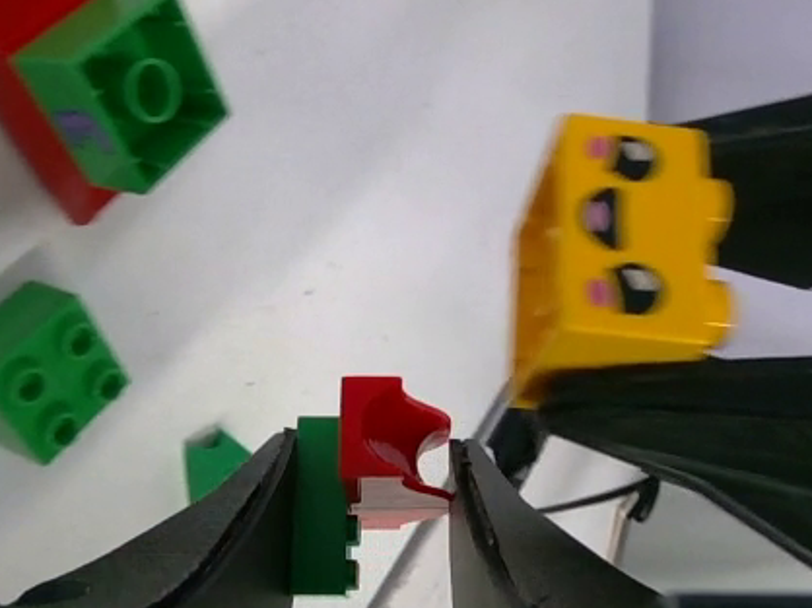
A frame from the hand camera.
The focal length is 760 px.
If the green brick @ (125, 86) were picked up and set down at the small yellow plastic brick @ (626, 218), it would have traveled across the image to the right.
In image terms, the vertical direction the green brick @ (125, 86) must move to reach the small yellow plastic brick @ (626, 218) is down.
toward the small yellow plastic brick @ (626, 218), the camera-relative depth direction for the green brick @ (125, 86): closer
